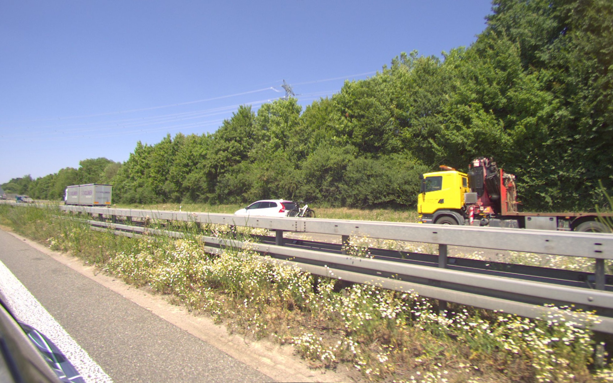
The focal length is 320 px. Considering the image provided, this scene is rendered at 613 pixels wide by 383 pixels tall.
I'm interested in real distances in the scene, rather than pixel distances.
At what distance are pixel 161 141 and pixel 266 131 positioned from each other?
23.9 meters

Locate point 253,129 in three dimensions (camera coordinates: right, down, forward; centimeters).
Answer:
(-761, -952, 5084)

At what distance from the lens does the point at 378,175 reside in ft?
92.9

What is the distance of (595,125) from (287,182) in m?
25.0

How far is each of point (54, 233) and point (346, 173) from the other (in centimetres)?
2537

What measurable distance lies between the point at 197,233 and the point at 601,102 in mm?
22378

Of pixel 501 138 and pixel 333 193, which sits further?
pixel 333 193

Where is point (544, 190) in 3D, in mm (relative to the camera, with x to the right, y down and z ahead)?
(9530, -1, 12493)

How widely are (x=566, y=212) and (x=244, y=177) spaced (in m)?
33.3

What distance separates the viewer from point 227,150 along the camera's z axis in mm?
45012

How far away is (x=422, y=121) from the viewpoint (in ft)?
89.0

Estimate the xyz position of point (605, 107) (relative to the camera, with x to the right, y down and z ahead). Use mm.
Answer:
(16914, -4485, 17739)

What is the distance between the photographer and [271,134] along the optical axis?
4435 cm

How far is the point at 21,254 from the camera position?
8610 millimetres

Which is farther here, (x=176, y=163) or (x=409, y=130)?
(x=176, y=163)

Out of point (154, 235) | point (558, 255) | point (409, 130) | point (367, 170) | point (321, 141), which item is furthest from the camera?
point (321, 141)

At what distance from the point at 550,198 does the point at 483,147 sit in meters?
11.7

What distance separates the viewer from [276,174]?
36.9m

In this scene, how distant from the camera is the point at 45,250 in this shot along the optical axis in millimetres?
9562

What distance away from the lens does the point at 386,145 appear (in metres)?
30.8

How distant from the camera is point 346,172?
30923 mm

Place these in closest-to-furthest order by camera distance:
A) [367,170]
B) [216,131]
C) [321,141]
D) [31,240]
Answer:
[31,240] → [367,170] → [321,141] → [216,131]

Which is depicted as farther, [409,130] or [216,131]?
[216,131]
